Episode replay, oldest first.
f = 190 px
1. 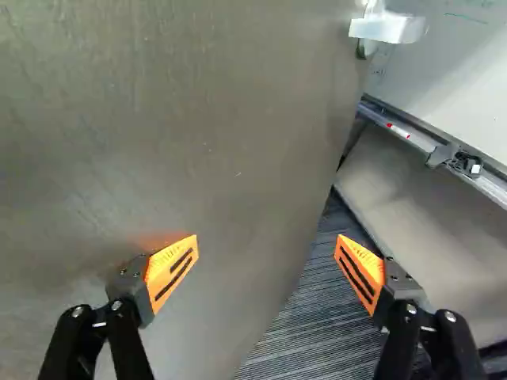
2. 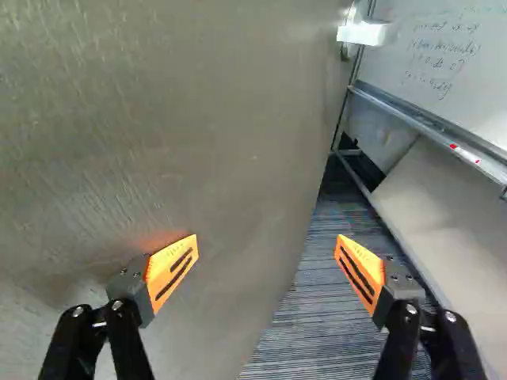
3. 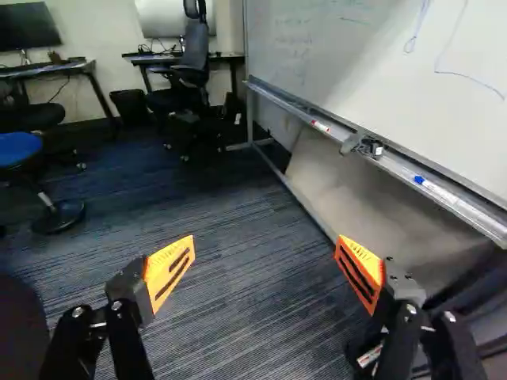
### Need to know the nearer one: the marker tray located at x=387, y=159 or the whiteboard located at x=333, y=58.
the marker tray

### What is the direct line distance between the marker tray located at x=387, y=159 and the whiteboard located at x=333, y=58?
47 centimetres

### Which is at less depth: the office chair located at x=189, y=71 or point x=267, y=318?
point x=267, y=318

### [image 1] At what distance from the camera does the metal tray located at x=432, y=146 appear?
66 centimetres

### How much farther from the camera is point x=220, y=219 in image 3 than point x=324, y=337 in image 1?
52 centimetres

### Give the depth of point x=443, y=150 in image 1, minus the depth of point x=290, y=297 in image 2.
-35 centimetres

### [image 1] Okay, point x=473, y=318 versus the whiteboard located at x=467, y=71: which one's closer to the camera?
the whiteboard located at x=467, y=71

